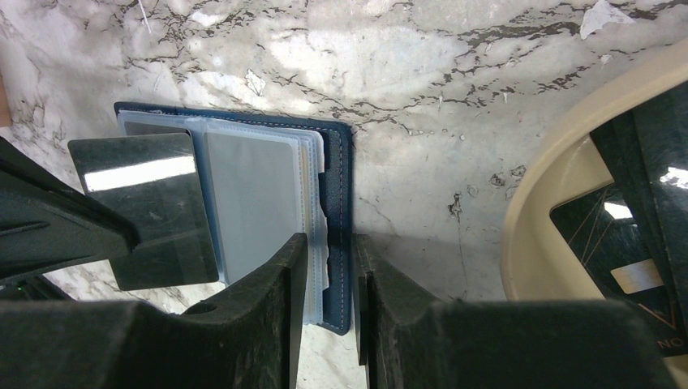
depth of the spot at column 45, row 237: 16.4 cm.
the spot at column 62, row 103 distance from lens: 24.9 cm.
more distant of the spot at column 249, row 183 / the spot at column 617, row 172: The spot at column 249, row 183.
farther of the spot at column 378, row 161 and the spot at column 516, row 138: The spot at column 378, row 161.
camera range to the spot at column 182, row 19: 16.3 cm.
